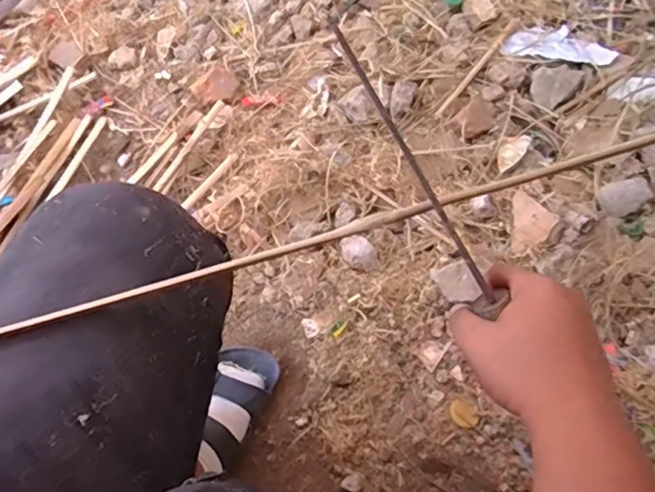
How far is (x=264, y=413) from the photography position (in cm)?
74.8

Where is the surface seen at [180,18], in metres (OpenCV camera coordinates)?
(-0.278, -0.430, 1.028)

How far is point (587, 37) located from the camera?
97.2 centimetres

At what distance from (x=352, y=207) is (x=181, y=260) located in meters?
0.44

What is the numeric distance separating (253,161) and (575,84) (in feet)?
1.77

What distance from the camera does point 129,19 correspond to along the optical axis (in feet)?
3.38

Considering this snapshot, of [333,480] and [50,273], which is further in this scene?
[333,480]

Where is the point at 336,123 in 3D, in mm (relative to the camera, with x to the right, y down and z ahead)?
(15, -204, 906)

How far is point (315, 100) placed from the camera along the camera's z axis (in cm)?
92.4

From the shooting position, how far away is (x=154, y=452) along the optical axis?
1.239 ft

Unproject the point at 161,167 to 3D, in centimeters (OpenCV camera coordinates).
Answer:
(-26.4, -12.5, 86.8)

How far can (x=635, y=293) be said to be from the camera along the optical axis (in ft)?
2.49

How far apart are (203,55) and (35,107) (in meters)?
0.30

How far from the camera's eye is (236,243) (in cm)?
81.4

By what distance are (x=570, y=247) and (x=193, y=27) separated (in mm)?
761

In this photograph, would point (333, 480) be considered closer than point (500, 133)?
Yes

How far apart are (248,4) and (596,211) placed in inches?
28.03

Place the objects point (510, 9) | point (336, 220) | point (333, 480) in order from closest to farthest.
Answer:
point (333, 480) < point (336, 220) < point (510, 9)

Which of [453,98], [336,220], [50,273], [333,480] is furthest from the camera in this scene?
[453,98]

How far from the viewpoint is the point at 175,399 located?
1.287 ft

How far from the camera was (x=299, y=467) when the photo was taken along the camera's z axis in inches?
28.14

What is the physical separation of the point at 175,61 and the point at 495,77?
564mm

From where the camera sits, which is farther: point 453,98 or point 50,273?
point 453,98
